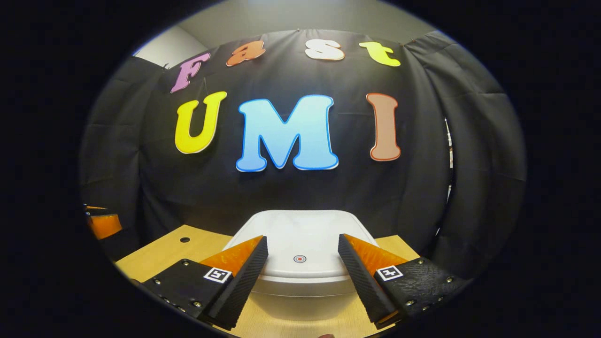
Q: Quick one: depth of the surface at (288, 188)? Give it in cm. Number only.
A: 51.1
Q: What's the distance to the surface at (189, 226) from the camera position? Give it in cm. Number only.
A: 61.6
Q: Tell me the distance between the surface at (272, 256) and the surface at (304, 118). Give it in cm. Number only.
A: 44.3
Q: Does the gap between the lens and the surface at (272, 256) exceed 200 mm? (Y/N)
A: N
